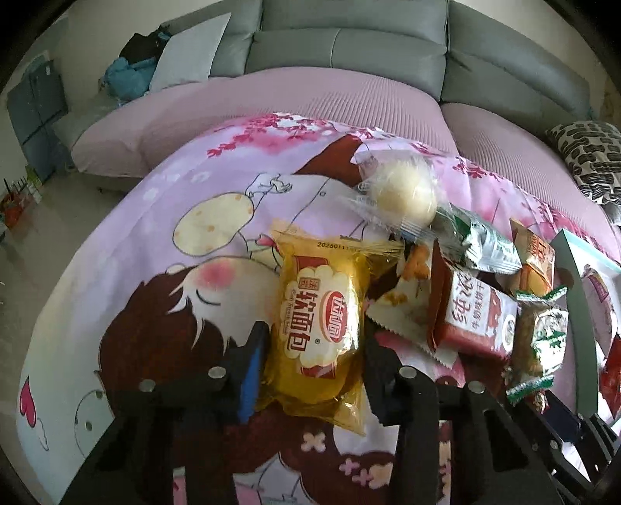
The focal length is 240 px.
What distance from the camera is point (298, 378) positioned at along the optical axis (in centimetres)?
9.2

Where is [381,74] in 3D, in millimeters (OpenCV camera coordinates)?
(248, -665, 594)

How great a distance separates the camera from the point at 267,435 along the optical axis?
101 mm

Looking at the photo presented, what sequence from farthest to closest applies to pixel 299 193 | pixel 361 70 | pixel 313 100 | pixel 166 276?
pixel 361 70, pixel 313 100, pixel 299 193, pixel 166 276

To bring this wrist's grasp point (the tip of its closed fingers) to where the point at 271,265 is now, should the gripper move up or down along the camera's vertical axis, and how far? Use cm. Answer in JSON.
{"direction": "up", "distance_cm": 3.6}

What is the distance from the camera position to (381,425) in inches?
4.15

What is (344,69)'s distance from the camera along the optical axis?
1.966 ft

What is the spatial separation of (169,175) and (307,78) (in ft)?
1.718

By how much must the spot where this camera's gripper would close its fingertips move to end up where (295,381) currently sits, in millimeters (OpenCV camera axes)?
(-5, 13, -38)

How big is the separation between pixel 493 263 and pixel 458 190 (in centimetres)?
11.5

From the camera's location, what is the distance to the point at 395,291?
13.7cm

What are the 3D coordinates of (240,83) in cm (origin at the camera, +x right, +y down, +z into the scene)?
(-19.5, -51.9, 50.4)

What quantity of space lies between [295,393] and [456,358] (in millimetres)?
104

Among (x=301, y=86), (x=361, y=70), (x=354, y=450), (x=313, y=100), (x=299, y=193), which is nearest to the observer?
(x=354, y=450)

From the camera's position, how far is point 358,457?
95mm

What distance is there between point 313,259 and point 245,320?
0.197 feet

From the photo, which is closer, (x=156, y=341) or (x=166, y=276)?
(x=156, y=341)

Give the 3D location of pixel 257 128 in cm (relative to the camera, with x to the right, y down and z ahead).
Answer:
(-7.0, -18.6, 27.6)

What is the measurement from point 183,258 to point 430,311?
0.162 metres

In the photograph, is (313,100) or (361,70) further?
(361,70)

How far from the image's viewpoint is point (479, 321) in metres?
0.103

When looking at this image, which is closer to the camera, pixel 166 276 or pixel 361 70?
pixel 166 276

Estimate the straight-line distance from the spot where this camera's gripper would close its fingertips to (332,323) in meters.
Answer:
0.039

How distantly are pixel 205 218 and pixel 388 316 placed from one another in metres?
0.151

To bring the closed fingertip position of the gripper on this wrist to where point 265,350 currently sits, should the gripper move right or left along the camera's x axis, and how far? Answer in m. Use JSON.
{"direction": "left", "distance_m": 0.019}

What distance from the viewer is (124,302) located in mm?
134

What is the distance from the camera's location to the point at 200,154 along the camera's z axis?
0.782ft
